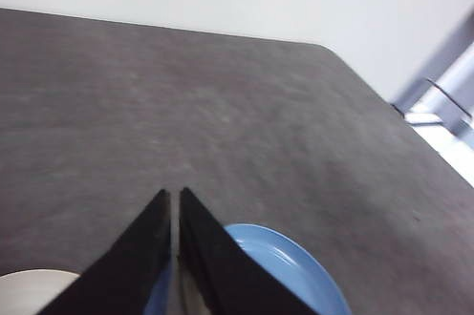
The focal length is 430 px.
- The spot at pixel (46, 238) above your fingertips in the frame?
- no
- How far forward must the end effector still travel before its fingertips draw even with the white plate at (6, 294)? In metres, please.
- ~0.19 metres
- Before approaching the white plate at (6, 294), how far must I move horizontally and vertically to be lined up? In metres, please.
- left: 0.15 metres / down: 0.22 metres
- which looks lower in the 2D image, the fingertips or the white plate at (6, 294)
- the white plate at (6, 294)
